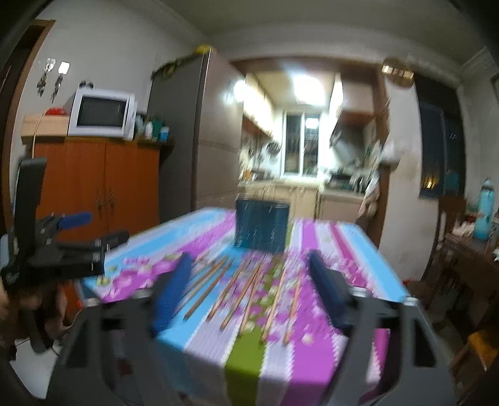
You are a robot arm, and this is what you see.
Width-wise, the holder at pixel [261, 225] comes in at 5.6 inches.
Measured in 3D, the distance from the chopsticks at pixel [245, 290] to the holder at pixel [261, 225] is 7.6 inches.
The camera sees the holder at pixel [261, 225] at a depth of 19.4 inches.
